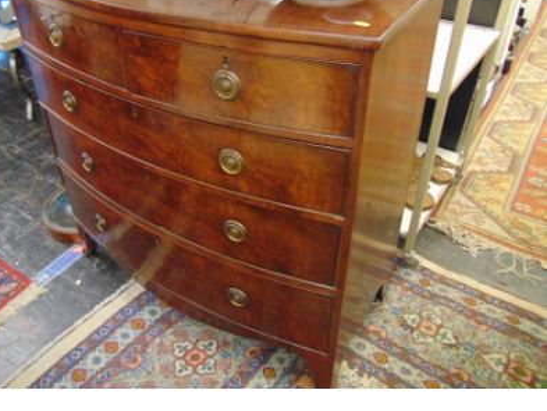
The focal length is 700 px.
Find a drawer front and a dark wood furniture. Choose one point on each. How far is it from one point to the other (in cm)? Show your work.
Drawer front: at (202, 146), depth ≈ 153.5 cm
Dark wood furniture: at (237, 134), depth ≈ 146.0 cm
Gap across the image ≈ 8.0 cm
Depth gap = 153.5 − 146.0 = 7.5 cm
Straight-line distance = √(gap across the image² + depth gap²) = √(8.0² + 7.5²) = 11.0 cm
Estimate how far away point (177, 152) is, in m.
1.592
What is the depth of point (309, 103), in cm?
134.2
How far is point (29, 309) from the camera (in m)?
2.181
